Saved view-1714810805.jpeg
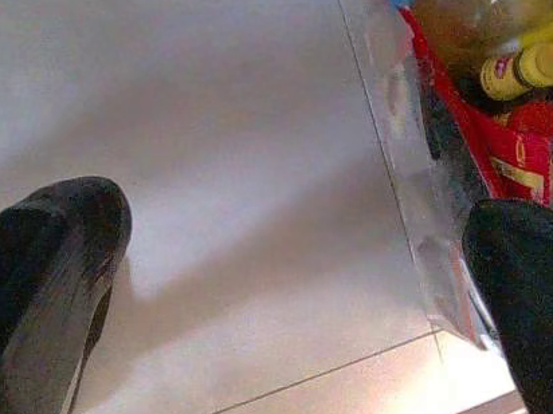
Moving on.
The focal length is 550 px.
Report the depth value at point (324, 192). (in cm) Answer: about 70.2 cm
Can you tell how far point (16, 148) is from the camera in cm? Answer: about 62.9 cm
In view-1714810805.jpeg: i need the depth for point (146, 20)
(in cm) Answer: about 65.7 cm
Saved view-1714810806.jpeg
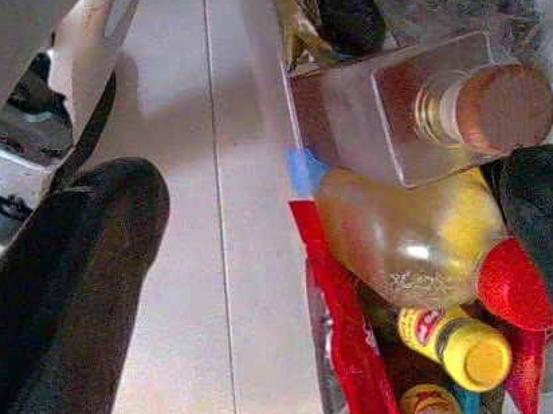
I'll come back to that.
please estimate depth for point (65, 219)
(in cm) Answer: about 7.1 cm
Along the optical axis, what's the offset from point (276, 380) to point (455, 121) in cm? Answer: about -51.1 cm
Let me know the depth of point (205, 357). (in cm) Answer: about 63.4 cm
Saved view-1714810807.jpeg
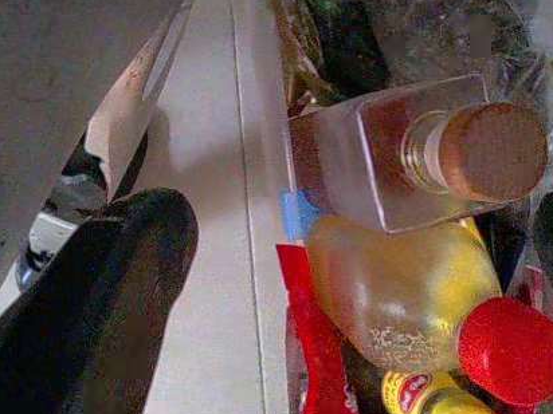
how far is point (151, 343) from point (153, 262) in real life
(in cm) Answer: about 1.4 cm
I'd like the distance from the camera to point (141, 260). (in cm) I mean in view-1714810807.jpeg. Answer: about 7.6 cm
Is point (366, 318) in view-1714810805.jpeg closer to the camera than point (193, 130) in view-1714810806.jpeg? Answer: no
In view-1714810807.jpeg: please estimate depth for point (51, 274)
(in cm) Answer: about 6.9 cm
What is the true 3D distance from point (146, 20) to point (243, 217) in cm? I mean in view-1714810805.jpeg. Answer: about 27.4 cm
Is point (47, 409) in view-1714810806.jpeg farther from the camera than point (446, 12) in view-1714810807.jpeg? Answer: no
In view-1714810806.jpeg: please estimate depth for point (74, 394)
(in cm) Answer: about 6.5 cm
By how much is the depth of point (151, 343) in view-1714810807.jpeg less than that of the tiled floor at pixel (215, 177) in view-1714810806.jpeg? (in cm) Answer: 54.2 cm
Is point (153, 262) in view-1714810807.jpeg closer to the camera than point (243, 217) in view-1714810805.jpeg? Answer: yes
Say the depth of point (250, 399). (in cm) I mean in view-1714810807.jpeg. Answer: about 68.3 cm
